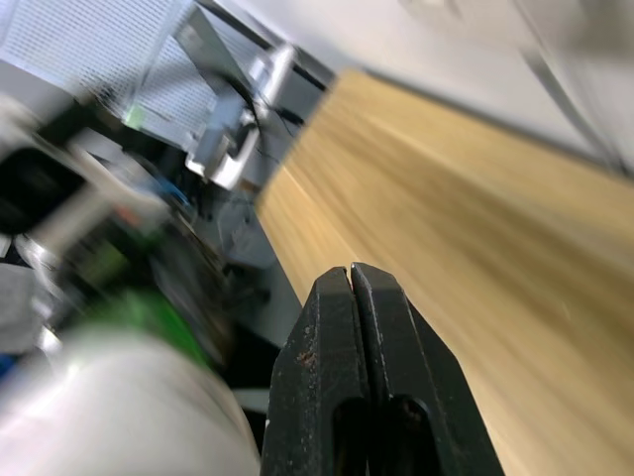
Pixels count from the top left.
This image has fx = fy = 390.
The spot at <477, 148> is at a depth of 0.379 metres.
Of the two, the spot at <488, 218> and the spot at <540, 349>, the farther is the spot at <488, 218>.
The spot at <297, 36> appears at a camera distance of 0.813 metres.
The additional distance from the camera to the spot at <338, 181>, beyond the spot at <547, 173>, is 0.224 metres.
